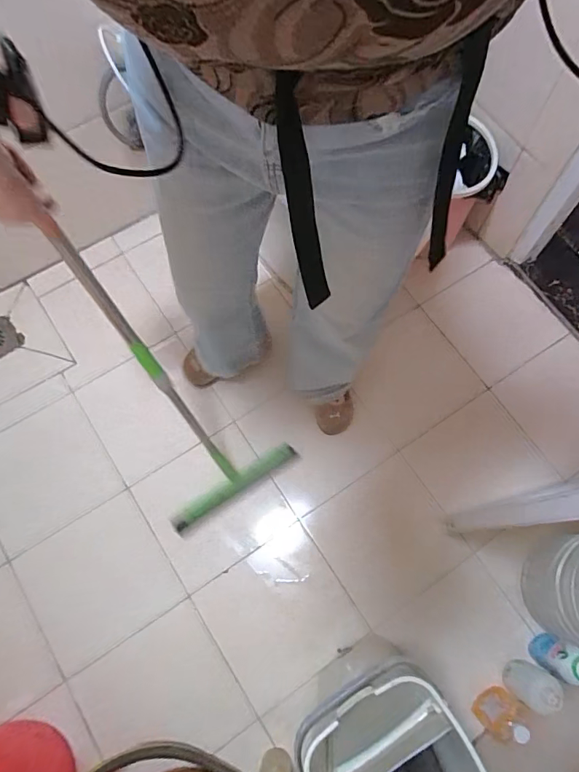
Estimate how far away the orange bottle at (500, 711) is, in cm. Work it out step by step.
Endpoints: (502, 685), (502, 743)
Real size ≈ 11.5 cm
Size in pixels = 743 − 685 = 58 px
Focal length ≈ 430 px
Distance from the camera = focal length × real size ÷ size in pixels = 430 × 11.5 ÷ 58 = 85.3 cm
